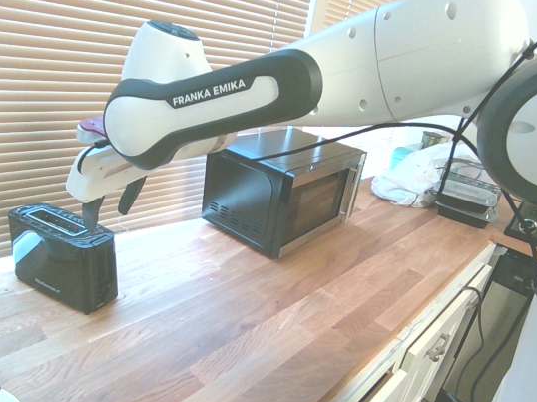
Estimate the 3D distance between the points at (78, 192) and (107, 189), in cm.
4.8
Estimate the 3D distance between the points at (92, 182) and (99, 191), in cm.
3.3
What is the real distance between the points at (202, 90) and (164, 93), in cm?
4.5
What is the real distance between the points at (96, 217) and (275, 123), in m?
0.390
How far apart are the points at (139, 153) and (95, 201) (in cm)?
21.3
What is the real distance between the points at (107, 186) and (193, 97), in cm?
26.6
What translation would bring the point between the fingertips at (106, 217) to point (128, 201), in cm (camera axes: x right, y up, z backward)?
3.2, 2.9, -1.9
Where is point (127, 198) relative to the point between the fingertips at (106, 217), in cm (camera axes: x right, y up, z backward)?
3.1, 3.6, -1.6
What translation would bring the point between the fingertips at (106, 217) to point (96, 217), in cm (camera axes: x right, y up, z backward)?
0.7, 0.0, 5.7
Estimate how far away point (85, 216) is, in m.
0.638
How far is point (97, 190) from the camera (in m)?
0.570
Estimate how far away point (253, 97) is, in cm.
37.0
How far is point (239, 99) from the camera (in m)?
0.375
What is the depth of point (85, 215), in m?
0.637
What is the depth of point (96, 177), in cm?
54.5
